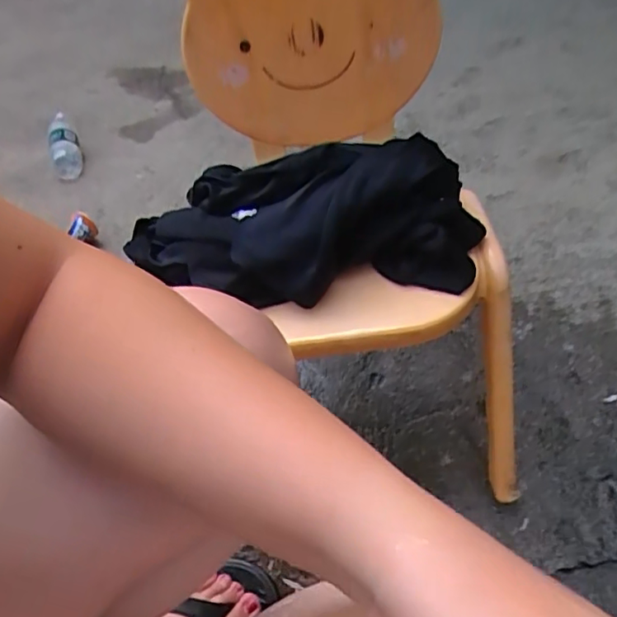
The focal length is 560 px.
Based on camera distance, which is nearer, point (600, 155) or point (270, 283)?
point (270, 283)

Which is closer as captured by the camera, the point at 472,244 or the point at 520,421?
the point at 472,244

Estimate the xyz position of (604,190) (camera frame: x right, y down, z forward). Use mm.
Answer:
(477, -190, 909)

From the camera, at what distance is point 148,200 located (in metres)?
1.161

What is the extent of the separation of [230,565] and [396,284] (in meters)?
0.373

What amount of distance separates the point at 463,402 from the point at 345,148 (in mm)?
418

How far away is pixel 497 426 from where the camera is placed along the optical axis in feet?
2.060

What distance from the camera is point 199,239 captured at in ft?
1.815

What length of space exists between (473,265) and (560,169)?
0.600 m

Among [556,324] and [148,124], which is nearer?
[556,324]

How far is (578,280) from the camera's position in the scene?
844 mm

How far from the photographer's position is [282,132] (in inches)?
24.78

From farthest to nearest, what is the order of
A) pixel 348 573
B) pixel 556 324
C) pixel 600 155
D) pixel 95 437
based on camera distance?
pixel 600 155 > pixel 556 324 > pixel 95 437 > pixel 348 573

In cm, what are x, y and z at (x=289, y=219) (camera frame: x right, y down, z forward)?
(-1.7, -8.0, 50.6)

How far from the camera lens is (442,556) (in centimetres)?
17.4

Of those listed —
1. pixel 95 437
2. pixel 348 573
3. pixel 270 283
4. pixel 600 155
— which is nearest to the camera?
pixel 348 573

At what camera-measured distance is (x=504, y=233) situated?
92.9 centimetres

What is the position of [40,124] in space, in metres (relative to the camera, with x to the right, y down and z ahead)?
(-0.652, -0.448, 1.368)

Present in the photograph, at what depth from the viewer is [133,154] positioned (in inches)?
47.01

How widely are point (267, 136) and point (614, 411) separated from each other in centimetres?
55.2

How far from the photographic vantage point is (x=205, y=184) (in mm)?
567

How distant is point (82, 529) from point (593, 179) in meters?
0.908

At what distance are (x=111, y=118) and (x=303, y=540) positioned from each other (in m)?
1.255
